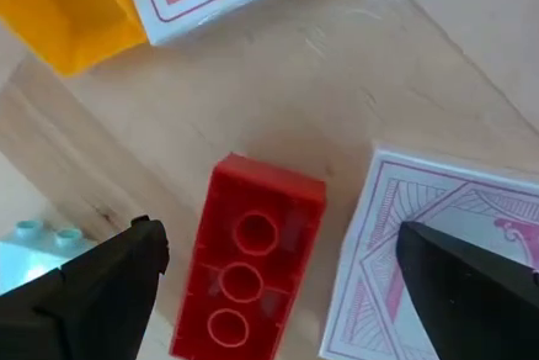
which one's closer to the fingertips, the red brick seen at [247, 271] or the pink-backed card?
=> The red brick
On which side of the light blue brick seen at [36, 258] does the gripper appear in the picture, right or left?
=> Right
